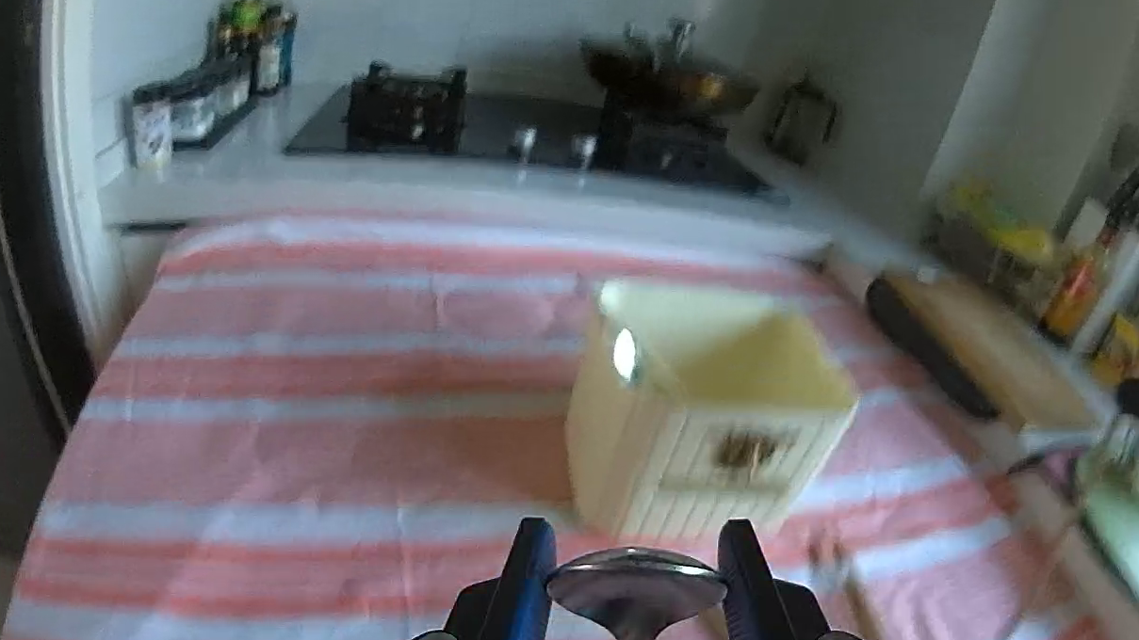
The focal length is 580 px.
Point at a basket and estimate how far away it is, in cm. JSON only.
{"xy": [697, 417], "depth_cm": 31.5}
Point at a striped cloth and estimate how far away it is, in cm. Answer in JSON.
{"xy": [316, 439], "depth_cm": 37.2}
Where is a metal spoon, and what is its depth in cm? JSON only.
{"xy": [635, 591], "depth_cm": 10.9}
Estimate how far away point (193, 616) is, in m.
0.245
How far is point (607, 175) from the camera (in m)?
0.773
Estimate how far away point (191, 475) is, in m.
0.312
